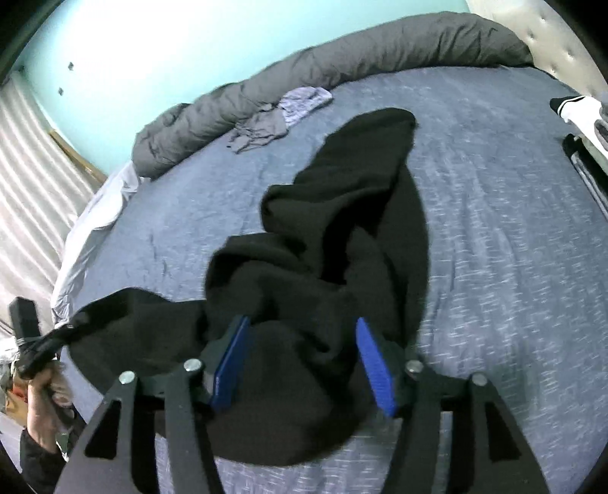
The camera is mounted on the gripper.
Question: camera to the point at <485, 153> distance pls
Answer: roughly 24 cm

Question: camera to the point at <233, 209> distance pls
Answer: roughly 42 cm

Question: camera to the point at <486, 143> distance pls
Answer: roughly 25 cm

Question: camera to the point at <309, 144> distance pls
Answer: roughly 44 cm

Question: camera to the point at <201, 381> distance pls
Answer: roughly 7 cm

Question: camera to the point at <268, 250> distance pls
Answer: roughly 20 cm

